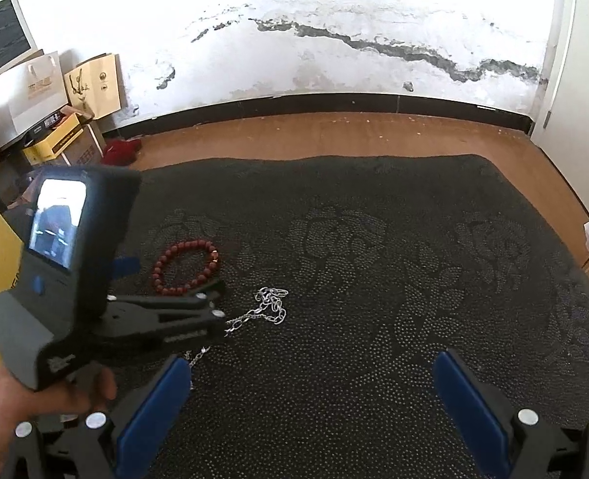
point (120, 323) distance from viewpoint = 0.133 m
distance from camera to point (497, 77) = 1.108 m
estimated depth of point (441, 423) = 0.154 m
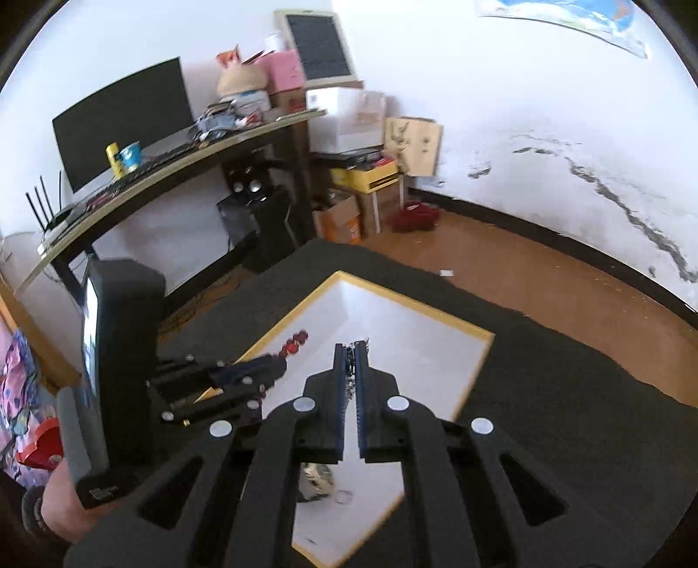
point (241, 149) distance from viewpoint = 0.710 m
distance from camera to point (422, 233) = 1.456 m
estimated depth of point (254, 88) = 0.894 m
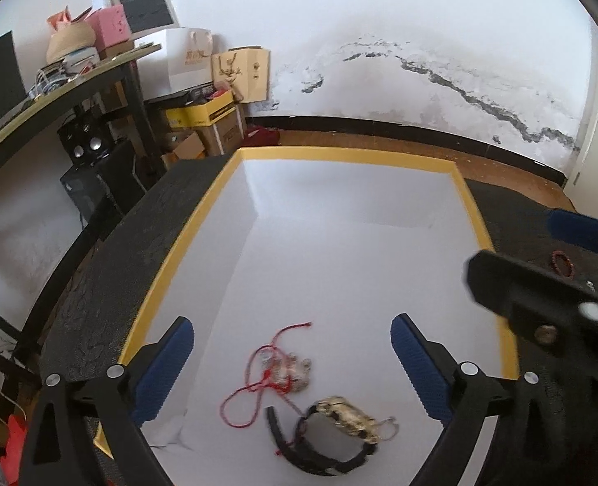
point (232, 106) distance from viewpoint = 1.153 m
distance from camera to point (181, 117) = 1.053 m
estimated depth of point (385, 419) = 0.169 m
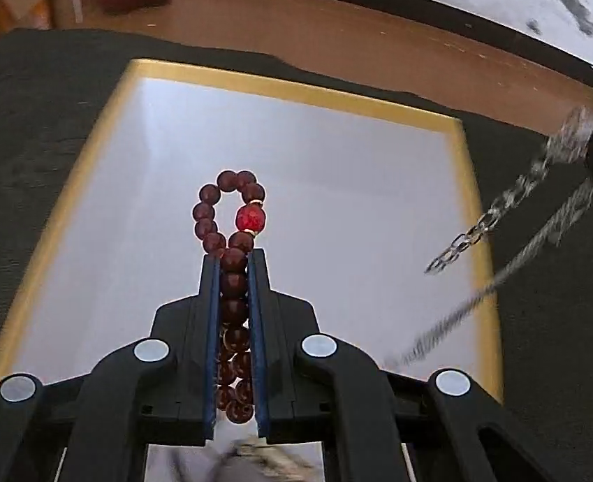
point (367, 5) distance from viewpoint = 1.426 m
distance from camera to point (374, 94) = 0.472 m
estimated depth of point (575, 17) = 1.307 m
